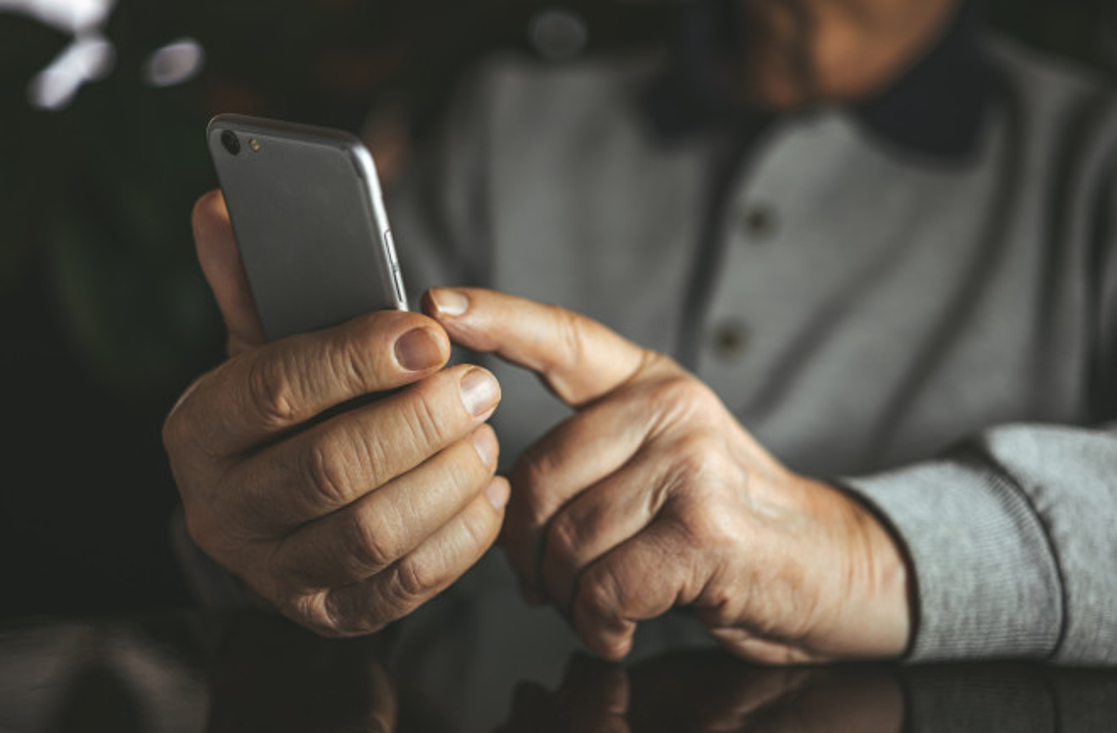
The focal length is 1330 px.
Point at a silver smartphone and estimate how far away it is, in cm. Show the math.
Position in the image: (305, 222)
Edges: (251, 117), (354, 315)
Apparent size = sqrt((354 - 251)**2 + (315 - 117)**2) = 223 px
True size ~ 7.2 cm
Distance = focal length * true size / apparent size = 1330 * 7.2 / 223 = 42.9 cm
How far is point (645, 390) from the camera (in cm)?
46.9
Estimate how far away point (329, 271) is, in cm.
43.6
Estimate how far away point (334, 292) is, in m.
0.441
